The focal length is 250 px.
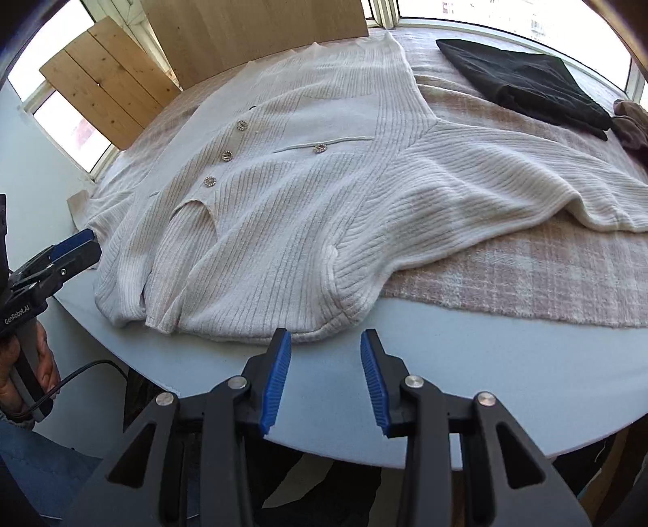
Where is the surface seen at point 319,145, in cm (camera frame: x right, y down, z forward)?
(-0.4, -10.0, 18.3)

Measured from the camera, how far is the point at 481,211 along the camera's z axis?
0.13m

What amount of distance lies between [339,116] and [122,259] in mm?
261

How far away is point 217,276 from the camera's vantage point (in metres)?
0.16

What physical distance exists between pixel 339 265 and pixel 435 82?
254 mm

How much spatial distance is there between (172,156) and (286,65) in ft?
0.78

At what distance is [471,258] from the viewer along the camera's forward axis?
0.13 meters

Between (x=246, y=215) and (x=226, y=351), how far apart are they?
94mm

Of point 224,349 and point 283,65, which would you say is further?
point 283,65

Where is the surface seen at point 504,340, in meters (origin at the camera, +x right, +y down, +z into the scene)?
(0.097, 0.039, 0.104)

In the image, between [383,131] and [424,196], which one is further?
[383,131]

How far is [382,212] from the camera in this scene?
136 millimetres

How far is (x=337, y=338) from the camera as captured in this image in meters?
0.13

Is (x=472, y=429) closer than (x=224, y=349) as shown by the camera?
Yes

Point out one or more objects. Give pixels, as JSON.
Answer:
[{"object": "folded black garment", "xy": [523, 84]}]

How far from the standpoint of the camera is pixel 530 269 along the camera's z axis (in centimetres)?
11.2

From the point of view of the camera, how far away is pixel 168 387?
5.71 inches

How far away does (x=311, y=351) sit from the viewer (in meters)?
0.13
